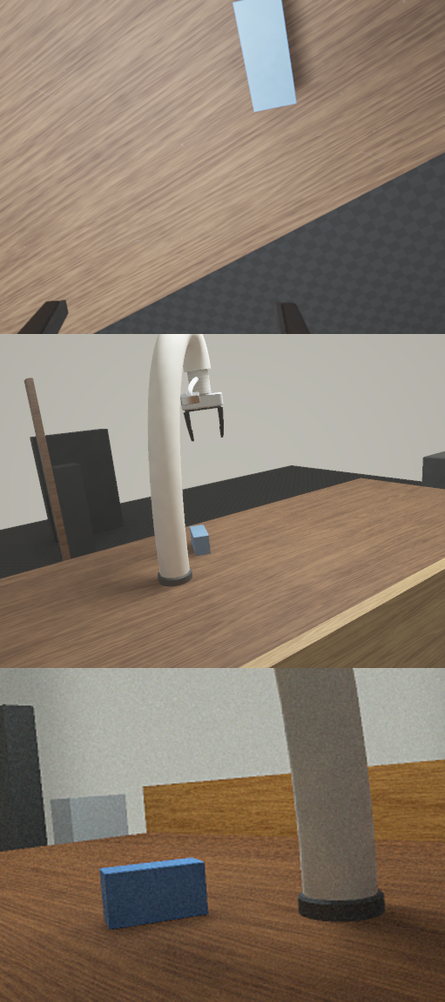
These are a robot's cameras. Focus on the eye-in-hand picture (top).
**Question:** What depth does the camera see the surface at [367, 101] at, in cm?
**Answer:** 43.8 cm.

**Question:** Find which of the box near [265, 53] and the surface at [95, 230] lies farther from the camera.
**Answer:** The surface at [95, 230] is more distant.

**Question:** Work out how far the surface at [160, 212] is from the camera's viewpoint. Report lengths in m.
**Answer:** 0.516 m, roughly.

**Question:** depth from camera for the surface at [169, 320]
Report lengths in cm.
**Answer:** Maybe 180.0 cm.

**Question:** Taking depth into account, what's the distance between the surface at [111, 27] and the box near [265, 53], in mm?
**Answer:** Best guess: 183 mm.

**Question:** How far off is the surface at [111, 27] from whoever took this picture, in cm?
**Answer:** 41.7 cm or so.

